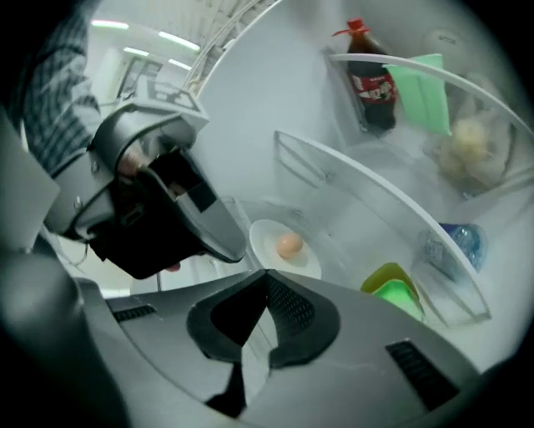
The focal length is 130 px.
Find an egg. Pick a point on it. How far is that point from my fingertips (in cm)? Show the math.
Where the fingertips would meet: pixel (260, 270), depth ≈ 10.7 cm
Egg: pixel (289, 244), depth ≈ 19.6 cm
Ahead = object depth - fingertip depth = 19.6 - 10.7 = 8.9 cm
Right of the fingertips ≈ 4.2 cm
Down from the fingertips ≈ 0.0 cm
Distance = √(ahead² + right² + down²) = √(8.9² + 4.2² + 0.0²) = 9.8 cm
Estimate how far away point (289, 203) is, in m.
0.404
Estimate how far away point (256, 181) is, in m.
0.286
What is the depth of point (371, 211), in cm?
30.7
